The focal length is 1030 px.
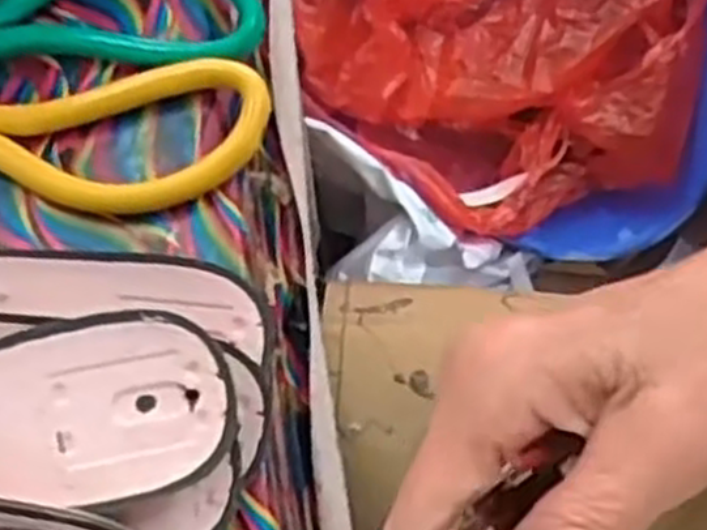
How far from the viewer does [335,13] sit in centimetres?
92.2

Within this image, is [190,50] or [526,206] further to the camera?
[526,206]

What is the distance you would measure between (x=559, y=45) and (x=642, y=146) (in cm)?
12.0

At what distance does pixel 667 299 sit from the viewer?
23.5cm

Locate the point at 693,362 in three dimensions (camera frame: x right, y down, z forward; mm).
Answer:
(74, 21, 219)

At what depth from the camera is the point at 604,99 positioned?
927mm

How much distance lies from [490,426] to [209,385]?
9.0 centimetres

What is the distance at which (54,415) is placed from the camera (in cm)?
27.7

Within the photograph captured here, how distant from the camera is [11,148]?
355 mm

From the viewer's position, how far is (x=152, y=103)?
364mm

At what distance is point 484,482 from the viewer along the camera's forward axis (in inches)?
8.76

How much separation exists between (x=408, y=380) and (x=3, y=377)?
0.552 feet

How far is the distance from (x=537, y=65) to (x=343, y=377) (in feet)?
1.960

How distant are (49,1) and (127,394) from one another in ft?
0.563

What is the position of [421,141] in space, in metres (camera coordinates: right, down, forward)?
(0.067, -0.120, 1.000)

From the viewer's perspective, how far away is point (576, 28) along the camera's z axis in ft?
3.003

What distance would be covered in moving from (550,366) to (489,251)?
75.2 centimetres

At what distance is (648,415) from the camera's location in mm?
214

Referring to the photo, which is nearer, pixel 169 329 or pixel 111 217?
pixel 169 329

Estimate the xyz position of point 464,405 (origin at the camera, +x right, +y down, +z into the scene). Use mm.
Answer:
(24, 31, 223)

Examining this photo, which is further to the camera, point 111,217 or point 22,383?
point 111,217

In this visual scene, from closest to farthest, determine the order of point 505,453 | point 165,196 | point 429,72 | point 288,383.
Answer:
point 505,453 < point 165,196 < point 288,383 < point 429,72

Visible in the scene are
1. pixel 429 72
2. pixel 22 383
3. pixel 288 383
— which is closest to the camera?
pixel 22 383
